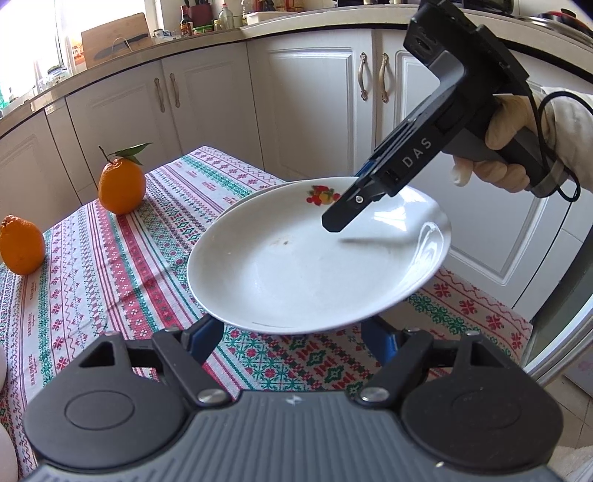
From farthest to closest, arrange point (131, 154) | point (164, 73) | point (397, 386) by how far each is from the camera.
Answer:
point (164, 73) > point (131, 154) > point (397, 386)

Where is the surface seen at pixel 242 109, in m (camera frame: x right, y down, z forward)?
(-0.225, -0.613, 1.084)

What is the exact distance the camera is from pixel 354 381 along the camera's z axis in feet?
0.541

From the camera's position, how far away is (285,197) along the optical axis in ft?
0.818

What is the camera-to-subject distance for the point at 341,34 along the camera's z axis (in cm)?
59.5

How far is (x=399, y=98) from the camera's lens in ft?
2.010

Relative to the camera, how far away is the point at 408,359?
0.076 m

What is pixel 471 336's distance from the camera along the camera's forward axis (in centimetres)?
8.6

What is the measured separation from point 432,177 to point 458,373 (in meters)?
0.735

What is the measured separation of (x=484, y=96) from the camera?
127 millimetres

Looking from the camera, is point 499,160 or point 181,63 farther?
point 181,63

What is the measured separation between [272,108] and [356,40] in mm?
532

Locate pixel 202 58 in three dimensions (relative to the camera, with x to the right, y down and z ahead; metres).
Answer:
(-0.352, -0.742, 0.840)

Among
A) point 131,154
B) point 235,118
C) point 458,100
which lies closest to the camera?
point 458,100

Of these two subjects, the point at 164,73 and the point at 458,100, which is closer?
the point at 458,100

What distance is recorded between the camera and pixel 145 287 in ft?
0.796

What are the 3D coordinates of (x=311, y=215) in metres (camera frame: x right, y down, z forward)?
(0.015, -0.030, 0.243)

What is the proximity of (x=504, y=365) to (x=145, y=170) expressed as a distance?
1.147 meters

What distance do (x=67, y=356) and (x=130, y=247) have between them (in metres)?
0.154

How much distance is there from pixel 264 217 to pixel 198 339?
0.142m

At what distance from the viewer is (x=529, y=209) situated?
47.6 centimetres

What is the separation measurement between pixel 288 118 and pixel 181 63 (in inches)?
18.95

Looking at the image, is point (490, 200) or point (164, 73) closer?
point (490, 200)
